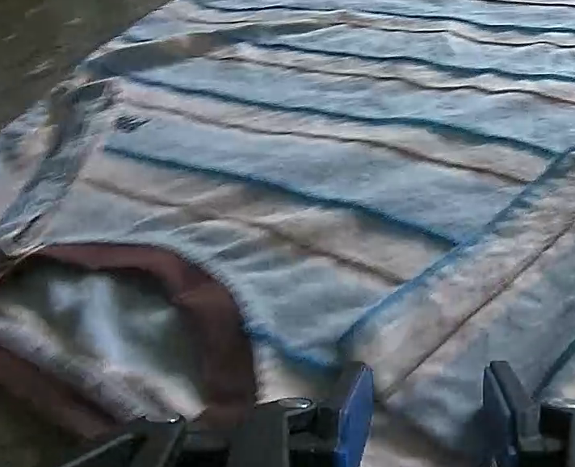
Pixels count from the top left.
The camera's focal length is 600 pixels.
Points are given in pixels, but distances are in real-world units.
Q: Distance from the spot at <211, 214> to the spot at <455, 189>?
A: The actual distance between the spot at <455, 189> and the spot at <211, 214> is close to 4.0 inches.
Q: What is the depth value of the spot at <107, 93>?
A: The spot at <107, 93> is at a depth of 13.5 inches.
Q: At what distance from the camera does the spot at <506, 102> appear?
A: In camera coordinates, the spot at <506, 102> has a depth of 10.8 inches.
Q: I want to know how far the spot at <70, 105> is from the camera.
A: From the look of it, the spot at <70, 105> is 13.9 inches from the camera.
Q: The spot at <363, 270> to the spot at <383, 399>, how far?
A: Taking depth into account, the spot at <363, 270> and the spot at <383, 399> are 2.2 inches apart.
